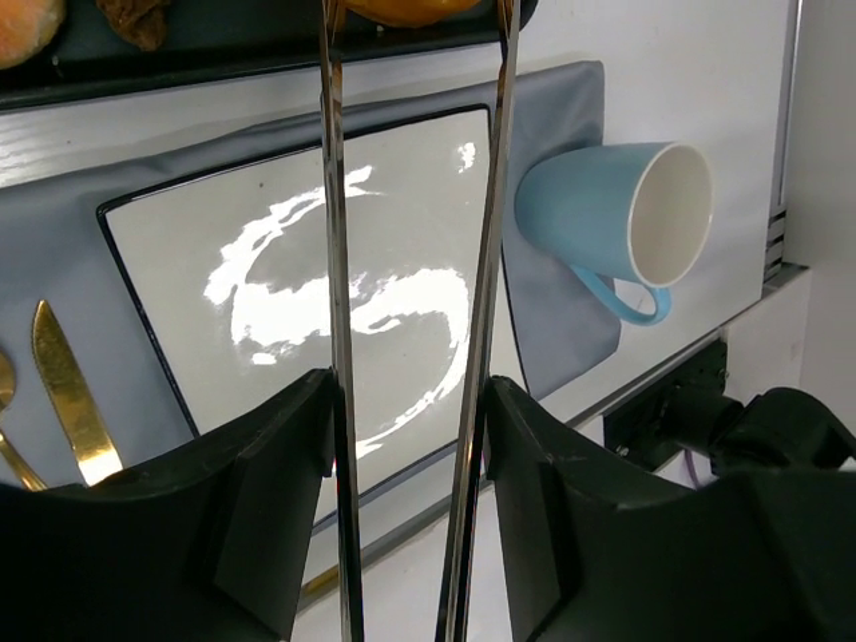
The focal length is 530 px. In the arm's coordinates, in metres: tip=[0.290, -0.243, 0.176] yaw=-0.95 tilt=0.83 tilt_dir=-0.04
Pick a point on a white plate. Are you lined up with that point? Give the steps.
White plate: at (224, 253)
Where the gripper would land if lowered vertically: (252, 294)
Offset right in the picture ≈ -0.013 m
Offset up in the picture ≈ 0.022 m
Picture right, in the arm's axes = (cos(yaw), sin(yaw)) = (cos(-0.95), sin(-0.95)) = (0.582, -0.813)
Picture up, in the arm's axes = (-sin(yaw), cos(yaw)) = (0.813, 0.582)
Move = offset right × picture right + offset up × picture up = -0.013 × (0.582, -0.813) + 0.022 × (0.813, 0.582) = (0.010, 0.023) m
Target = tip + move = (0.290, -0.243) + (0.010, 0.023) = (0.300, -0.220) m
Distance to move = √(0.010² + 0.023²) = 0.025 m
Lined up (within 0.02 m)? 0.025 ≥ 0.02, so no
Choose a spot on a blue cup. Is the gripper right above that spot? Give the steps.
Blue cup: at (622, 213)
Where the gripper would land if lowered vertically: (252, 294)
Offset right in the picture ≈ 0.175 m
Offset up in the picture ≈ 0.041 m
Picture right, in the arm's axes = (cos(yaw), sin(yaw)) = (cos(-0.95), sin(-0.95)) = (0.582, -0.813)
Picture up, in the arm's axes = (-sin(yaw), cos(yaw)) = (0.813, 0.582)
Move = offset right × picture right + offset up × picture up = 0.175 × (0.582, -0.813) + 0.041 × (0.813, 0.582) = (0.135, -0.118) m
Target = tip + move = (0.290, -0.243) + (0.135, -0.118) = (0.425, -0.361) m
Distance to move = √(0.135² + (-0.118)²) = 0.179 m
Lined up (within 0.02 m)? 0.179 ≥ 0.02, so no
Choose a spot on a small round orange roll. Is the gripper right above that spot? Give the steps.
Small round orange roll: at (31, 23)
Where the gripper would land if lowered vertically: (252, 294)
Offset right in the picture ≈ -0.076 m
Offset up in the picture ≈ 0.109 m
Picture right, in the arm's axes = (cos(yaw), sin(yaw)) = (cos(-0.95), sin(-0.95)) = (0.582, -0.813)
Picture up, in the arm's axes = (-sin(yaw), cos(yaw)) = (0.813, 0.582)
Move = offset right × picture right + offset up × picture up = -0.076 × (0.582, -0.813) + 0.109 × (0.813, 0.582) = (0.044, 0.125) m
Target = tip + move = (0.290, -0.243) + (0.044, 0.125) = (0.334, -0.118) m
Distance to move = √(0.044² + 0.125²) = 0.133 m
Lined up (within 0.02 m)? 0.133 ≥ 0.02, so no
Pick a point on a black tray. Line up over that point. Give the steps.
Black tray: at (221, 39)
Where the gripper would land if lowered vertically: (252, 294)
Offset right in the picture ≈ -0.004 m
Offset up in the picture ≈ 0.120 m
Picture right, in the arm's axes = (cos(yaw), sin(yaw)) = (cos(-0.95), sin(-0.95)) = (0.582, -0.813)
Picture up, in the arm's axes = (-sin(yaw), cos(yaw)) = (0.813, 0.582)
Move = offset right × picture right + offset up × picture up = -0.004 × (0.582, -0.813) + 0.120 × (0.813, 0.582) = (0.095, 0.073) m
Target = tip + move = (0.290, -0.243) + (0.095, 0.073) = (0.385, -0.170) m
Distance to move = √(0.095² + 0.073²) = 0.120 m
Already lined up (within 0.02 m)? 0.120 ≥ 0.02, so no
